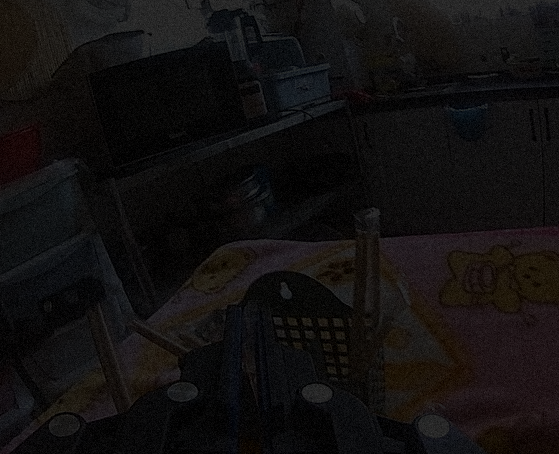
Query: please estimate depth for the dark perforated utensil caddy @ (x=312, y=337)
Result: 0.334 m
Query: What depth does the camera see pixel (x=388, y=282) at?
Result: 0.558 m
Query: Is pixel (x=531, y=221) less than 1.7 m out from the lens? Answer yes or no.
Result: yes
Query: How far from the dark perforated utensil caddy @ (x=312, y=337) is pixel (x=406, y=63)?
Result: 1.721 m
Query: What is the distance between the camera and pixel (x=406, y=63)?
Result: 1.671 m
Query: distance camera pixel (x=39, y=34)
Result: 0.921 m
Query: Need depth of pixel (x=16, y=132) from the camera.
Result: 0.691 m
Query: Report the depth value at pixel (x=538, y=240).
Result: 0.531 m
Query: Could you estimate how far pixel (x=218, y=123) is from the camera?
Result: 0.976 m
